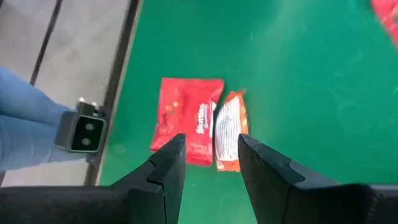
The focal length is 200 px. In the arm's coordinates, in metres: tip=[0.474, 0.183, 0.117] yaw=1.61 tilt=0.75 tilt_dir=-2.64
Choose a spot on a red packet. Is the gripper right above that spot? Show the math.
Red packet: at (185, 120)
Where the gripper would land: (248, 157)
Error right in the image ≈ -0.062 m
Error up in the image ≈ 0.040 m
Image right, in the arm's axes = (cos(yaw), sin(yaw)) = (cos(1.61), sin(1.61)) = (-0.039, 0.999)
Image up, in the arm's axes = (-sin(yaw), cos(yaw)) = (-0.999, -0.039)
Move = error right × image right + error up × image up = -0.062 × (-0.039, 0.999) + 0.040 × (-0.999, -0.039) = (-0.038, -0.063) m
Target = tip + move = (0.474, 0.183) + (-0.038, -0.063) = (0.436, 0.120) m
Distance to move = √((-0.038)² + (-0.063)²) = 0.074 m
Lined up (within 0.02 m)? 0.074 ≥ 0.02, so no
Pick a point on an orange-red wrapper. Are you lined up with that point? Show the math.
Orange-red wrapper: at (227, 131)
Where the gripper would land: (248, 157)
Error right in the image ≈ -0.017 m
Error up in the image ≈ 0.025 m
Image right, in the arm's axes = (cos(yaw), sin(yaw)) = (cos(1.61), sin(1.61)) = (-0.039, 0.999)
Image up, in the arm's axes = (-sin(yaw), cos(yaw)) = (-0.999, -0.039)
Move = error right × image right + error up × image up = -0.017 × (-0.039, 0.999) + 0.025 × (-0.999, -0.039) = (-0.024, -0.018) m
Target = tip + move = (0.474, 0.183) + (-0.024, -0.018) = (0.450, 0.165) m
Distance to move = √((-0.024)² + (-0.018)²) = 0.030 m
Lined up (within 0.02 m)? 0.030 ≥ 0.02, so no
